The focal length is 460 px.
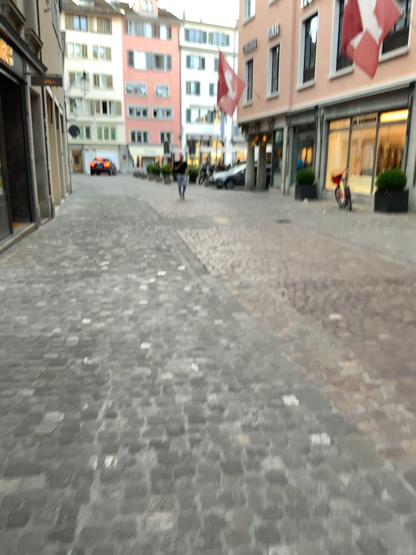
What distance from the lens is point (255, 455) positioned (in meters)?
2.13

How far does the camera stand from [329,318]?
4.02 meters

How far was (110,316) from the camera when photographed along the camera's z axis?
13.1ft

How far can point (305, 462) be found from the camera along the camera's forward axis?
82.5 inches

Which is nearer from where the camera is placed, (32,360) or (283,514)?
(283,514)

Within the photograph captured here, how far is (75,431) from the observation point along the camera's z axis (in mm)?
2273

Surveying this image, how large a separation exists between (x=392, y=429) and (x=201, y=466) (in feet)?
3.32

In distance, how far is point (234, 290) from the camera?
489 cm

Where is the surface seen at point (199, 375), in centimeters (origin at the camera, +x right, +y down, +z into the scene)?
(-5, 66, 293)

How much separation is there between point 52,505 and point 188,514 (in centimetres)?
52

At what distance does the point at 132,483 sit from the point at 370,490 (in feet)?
3.23

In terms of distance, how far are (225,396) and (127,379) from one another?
2.04 ft

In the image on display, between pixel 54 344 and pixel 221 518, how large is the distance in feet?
6.66

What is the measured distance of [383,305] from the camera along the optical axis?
14.1 feet

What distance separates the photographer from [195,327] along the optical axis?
3.79 metres

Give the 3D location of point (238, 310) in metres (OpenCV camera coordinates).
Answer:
(0.29, 0.36, 4.27)

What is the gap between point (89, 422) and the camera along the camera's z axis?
235 centimetres

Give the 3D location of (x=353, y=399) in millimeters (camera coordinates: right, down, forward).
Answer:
(834, 728, 2648)

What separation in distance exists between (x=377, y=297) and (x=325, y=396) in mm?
2193
